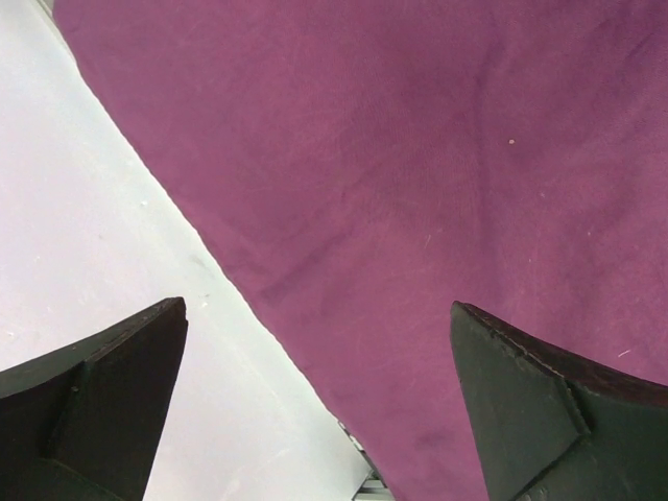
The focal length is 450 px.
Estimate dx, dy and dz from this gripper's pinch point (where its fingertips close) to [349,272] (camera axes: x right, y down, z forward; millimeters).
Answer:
(17, -2, 192)

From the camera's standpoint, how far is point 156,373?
121 millimetres

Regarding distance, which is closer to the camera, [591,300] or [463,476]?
[591,300]

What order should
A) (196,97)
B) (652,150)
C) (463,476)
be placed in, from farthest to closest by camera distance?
(463,476) → (196,97) → (652,150)

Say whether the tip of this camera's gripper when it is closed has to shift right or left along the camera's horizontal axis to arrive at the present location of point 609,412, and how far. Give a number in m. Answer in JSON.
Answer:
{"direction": "right", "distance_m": 0.047}

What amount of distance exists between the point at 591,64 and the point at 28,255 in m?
0.443

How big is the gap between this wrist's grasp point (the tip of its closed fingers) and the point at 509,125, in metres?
0.146

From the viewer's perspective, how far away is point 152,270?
0.466 metres

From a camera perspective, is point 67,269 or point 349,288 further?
point 67,269

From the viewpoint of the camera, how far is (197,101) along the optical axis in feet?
1.140

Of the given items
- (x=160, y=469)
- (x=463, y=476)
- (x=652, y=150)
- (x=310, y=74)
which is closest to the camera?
(x=652, y=150)

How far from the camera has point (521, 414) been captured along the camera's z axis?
0.096 meters

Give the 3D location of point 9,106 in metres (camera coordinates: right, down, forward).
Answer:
(-0.314, -0.139, 0.426)

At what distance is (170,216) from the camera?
49.3 centimetres

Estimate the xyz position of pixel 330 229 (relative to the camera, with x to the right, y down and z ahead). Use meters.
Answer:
(-0.003, -0.016, 0.331)

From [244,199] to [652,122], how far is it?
273 millimetres

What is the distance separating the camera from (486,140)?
23.7 cm

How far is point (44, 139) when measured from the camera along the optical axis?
43.8 centimetres

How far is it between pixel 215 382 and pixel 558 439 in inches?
16.72

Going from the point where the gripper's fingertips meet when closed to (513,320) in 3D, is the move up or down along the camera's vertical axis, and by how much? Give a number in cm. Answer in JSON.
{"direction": "down", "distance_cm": 2.4}

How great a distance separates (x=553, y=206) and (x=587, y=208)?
0.050 ft

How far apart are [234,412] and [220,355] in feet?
0.199

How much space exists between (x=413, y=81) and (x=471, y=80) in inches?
1.26

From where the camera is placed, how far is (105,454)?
3.66 inches

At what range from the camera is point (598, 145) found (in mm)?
209

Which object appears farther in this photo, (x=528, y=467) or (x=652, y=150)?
(x=652, y=150)

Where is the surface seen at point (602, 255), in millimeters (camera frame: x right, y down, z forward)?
(136, 2, 230)
